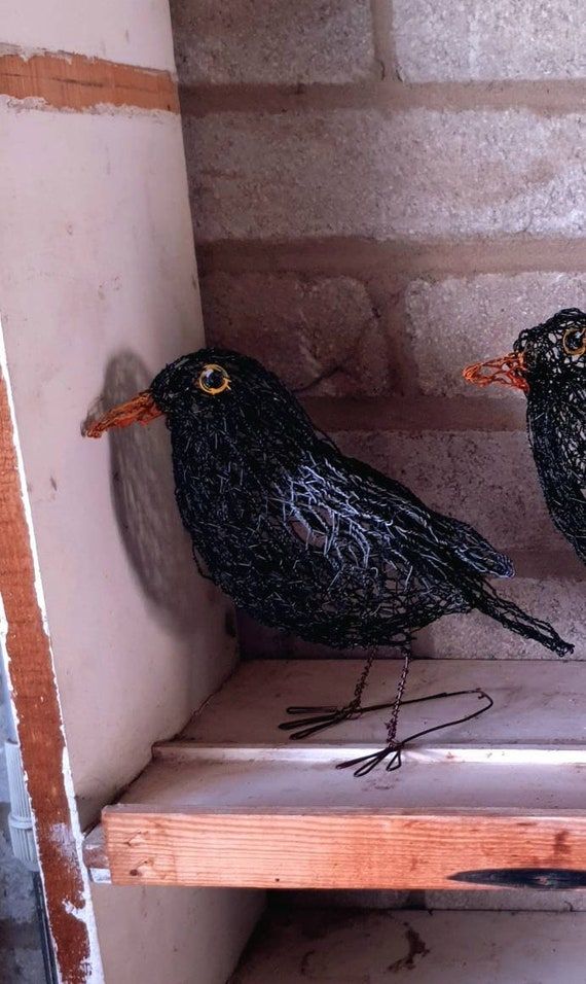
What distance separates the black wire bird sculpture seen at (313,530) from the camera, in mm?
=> about 827mm
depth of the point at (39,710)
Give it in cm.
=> about 79.2cm
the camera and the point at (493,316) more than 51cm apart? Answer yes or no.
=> yes
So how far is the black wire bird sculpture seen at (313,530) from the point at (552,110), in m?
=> about 0.259m
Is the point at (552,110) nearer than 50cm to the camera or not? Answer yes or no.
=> no
